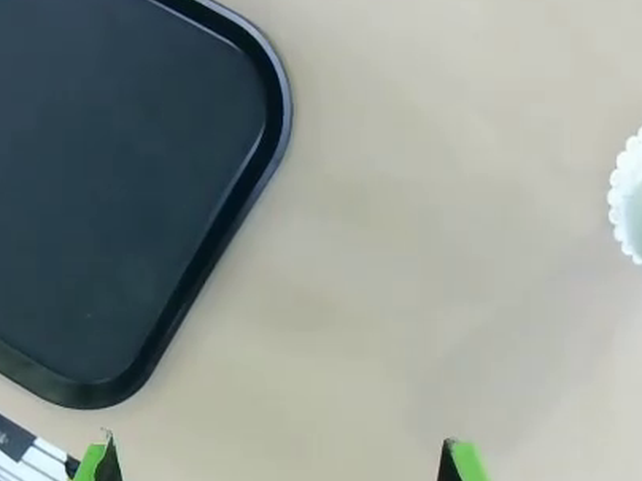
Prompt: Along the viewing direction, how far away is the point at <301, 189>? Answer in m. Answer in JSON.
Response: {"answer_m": 0.318}

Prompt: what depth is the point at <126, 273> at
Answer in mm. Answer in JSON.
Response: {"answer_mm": 327}

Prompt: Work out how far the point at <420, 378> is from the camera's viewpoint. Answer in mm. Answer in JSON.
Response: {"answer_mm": 353}

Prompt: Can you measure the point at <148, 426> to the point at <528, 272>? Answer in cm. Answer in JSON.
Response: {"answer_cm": 26.4}

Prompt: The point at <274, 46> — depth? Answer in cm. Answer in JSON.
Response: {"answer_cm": 29.5}

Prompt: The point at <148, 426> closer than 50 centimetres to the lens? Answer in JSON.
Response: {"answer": true}

